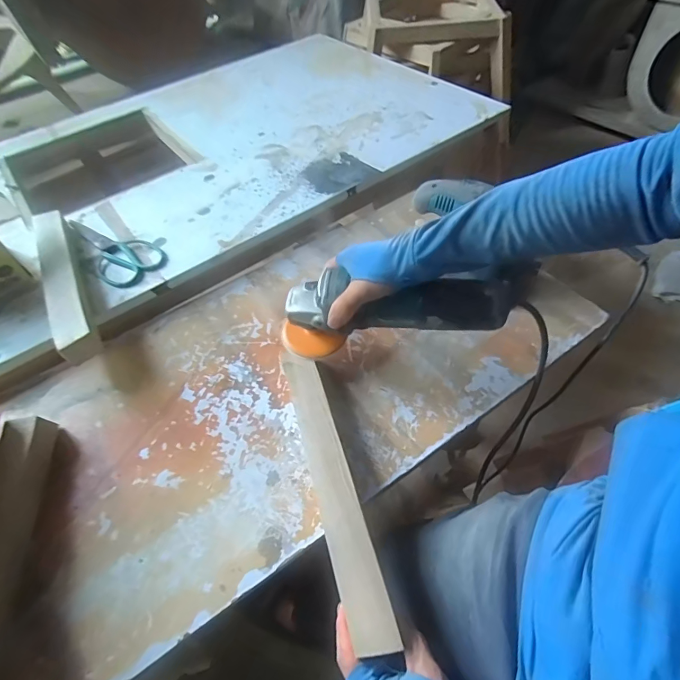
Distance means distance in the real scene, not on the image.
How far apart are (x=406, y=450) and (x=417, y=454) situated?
0.014 metres

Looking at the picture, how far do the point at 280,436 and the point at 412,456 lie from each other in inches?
6.75

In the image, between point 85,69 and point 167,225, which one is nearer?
point 167,225

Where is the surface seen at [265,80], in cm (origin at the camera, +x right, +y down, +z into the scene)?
(-20.4, -71.1, 111.1)

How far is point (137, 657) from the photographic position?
0.398 m

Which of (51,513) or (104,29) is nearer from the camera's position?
(51,513)

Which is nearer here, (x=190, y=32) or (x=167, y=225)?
(x=167, y=225)

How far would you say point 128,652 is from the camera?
401 mm

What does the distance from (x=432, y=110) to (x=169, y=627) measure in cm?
106.2

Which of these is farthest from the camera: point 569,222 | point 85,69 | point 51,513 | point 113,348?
point 85,69

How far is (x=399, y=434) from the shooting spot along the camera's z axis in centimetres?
52.5

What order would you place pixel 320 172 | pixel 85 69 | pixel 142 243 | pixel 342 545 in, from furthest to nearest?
pixel 85 69
pixel 320 172
pixel 142 243
pixel 342 545

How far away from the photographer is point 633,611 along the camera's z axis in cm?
23.9

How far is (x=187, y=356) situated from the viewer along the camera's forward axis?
620 millimetres

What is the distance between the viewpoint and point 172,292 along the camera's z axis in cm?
68.4

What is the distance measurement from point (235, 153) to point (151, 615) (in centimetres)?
84.9

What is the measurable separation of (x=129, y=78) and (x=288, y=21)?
2.837ft

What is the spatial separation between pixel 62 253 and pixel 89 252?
0.054 m

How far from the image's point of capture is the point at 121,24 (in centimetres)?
172.3

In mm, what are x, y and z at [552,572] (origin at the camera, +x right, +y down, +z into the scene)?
(175, 191, 333)

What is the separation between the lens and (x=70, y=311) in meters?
0.575

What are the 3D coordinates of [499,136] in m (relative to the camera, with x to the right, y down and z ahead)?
(0.626, -0.801, 1.596)

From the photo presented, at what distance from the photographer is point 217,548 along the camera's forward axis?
458 mm
